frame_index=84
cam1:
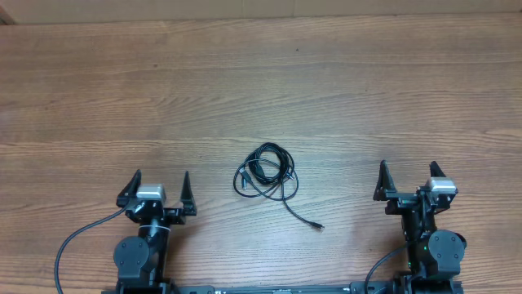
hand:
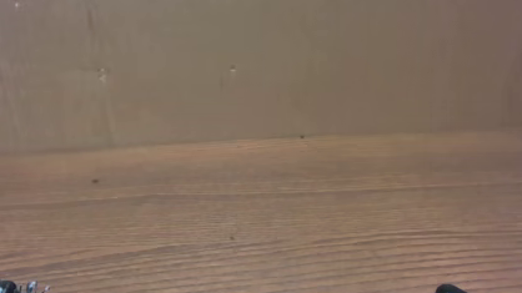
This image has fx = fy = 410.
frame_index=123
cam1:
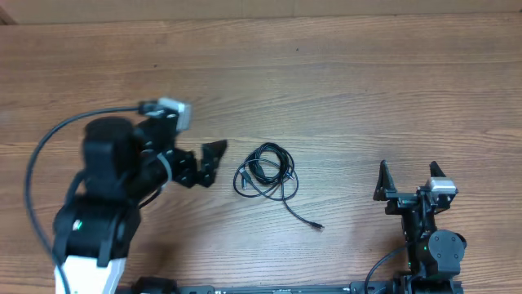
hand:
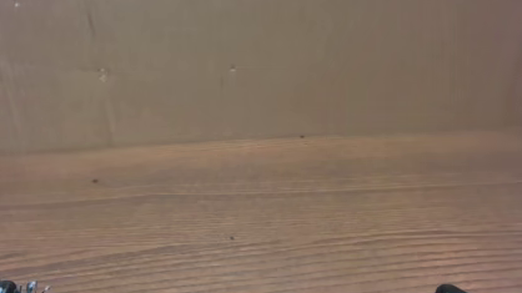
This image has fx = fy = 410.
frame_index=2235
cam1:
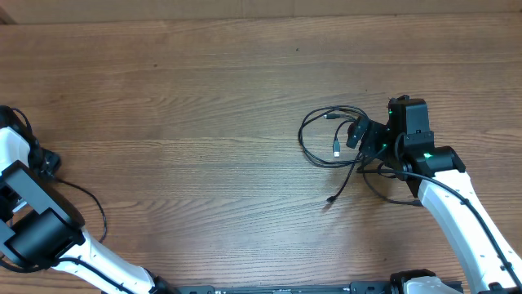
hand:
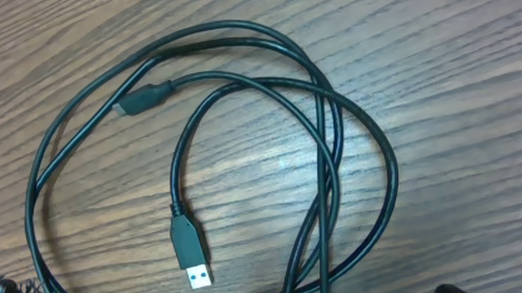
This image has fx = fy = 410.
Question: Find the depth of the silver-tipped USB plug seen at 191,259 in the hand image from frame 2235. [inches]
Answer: 8.4

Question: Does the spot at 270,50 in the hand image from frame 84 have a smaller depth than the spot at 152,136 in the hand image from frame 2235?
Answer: no

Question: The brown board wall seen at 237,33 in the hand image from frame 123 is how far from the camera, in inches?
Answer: 22.7

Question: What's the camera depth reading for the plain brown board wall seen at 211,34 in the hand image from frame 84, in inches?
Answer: 22.6

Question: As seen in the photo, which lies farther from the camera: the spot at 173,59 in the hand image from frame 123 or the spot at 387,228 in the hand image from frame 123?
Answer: spot at 173,59 in the hand image from frame 123

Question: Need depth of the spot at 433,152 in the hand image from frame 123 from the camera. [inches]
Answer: 22.8

